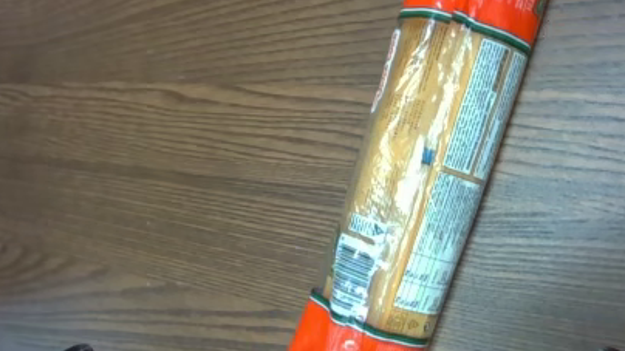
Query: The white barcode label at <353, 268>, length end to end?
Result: About 0.044 m.
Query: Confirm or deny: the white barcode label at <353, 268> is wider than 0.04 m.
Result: No
